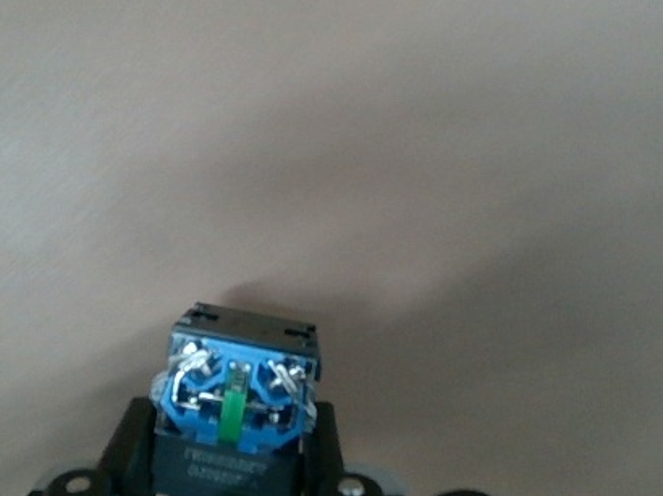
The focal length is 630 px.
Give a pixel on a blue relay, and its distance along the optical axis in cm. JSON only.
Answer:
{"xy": [235, 425], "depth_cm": 13.5}

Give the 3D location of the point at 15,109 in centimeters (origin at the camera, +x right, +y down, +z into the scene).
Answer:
(-9.0, -3.9, 16.8)

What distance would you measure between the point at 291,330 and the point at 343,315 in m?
0.03

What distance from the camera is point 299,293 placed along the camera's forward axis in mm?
184

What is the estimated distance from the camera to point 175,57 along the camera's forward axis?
6.71 inches

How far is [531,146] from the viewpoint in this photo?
0.18 metres

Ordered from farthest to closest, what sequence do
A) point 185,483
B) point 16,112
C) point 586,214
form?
point 586,214 → point 16,112 → point 185,483

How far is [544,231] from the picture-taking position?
18.8 cm

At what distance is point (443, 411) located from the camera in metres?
0.19

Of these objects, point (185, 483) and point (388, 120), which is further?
point (388, 120)

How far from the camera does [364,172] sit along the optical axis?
0.18 metres

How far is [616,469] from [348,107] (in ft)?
0.45

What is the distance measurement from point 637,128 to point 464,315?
0.07 metres

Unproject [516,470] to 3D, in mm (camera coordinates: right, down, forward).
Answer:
(55, 67, 198)

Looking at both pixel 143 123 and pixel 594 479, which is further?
pixel 594 479

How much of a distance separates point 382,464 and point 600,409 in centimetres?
6.8

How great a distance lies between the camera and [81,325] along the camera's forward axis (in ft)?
0.59

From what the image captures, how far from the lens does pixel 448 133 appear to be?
0.18 m
